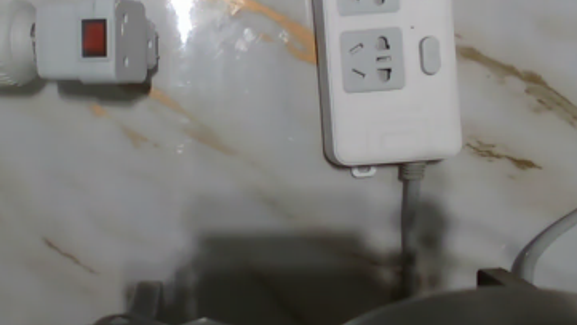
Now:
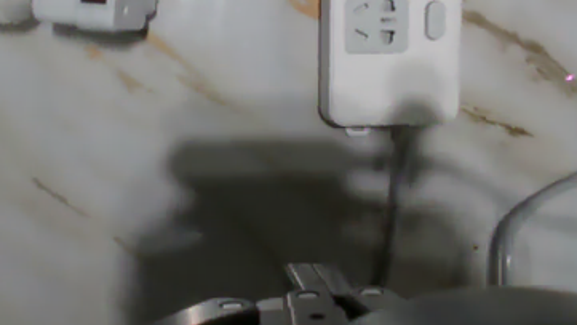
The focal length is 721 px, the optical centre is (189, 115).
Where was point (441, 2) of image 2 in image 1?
[434, 37]
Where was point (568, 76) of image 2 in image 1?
[569, 104]
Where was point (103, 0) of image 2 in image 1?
[103, 53]
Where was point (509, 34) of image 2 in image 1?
[505, 67]
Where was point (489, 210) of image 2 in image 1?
[505, 248]
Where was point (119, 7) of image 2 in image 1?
[119, 59]
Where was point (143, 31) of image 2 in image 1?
[145, 85]
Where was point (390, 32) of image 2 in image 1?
[387, 70]
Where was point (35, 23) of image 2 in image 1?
[41, 84]
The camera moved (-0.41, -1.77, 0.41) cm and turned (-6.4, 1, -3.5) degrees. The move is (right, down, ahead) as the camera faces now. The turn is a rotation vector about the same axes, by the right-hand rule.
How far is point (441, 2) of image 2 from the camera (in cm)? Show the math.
Match in image 1: (434, 37)
Lens distortion: small
With the camera's turn undone = (434, 37) rotated by (6.4, -1, 3.5) degrees = (431, -30)
Parallax in y = -30 − 2 = -32 px
Pixels from centre = -30 − 115 = -145 px
Depth = (focal length × move down − pixels from centre × move ahead) ÷ parallax = (721 × (-1.77) − (-145) × 0.41) ÷ (-32) = (-1276.17 − (-59.45)) ÷ (-32) = -1216.72 ÷ (-32) = 38.0 cm
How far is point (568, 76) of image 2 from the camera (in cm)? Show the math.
Match in image 1: (569, 104)
Lens distortion: small
With the camera's turn undone = (569, 104) rotated by (6.4, -1, 3.5) degrees = (558, 46)
Parallax in y = 46 − 76 = -30 px
Pixels from centre = 46 − 115 = -69 px
Depth = (focal length × move down − pixels from centre × move ahead) ÷ parallax = (721 × (-1.77) − (-69) × 0.41) ÷ (-30) = (-1276.17 − (-28.29)) ÷ (-30) = -1247.88 ÷ (-30) = 41.6 cm
